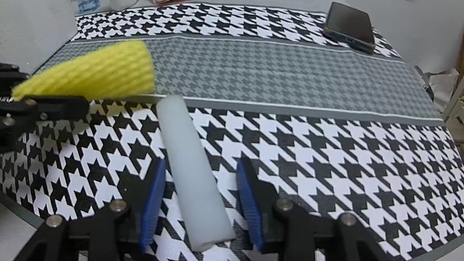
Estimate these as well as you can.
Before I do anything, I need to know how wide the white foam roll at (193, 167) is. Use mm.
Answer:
About 23 mm.
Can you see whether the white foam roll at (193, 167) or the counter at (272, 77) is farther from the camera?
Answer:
The counter lies farther out.
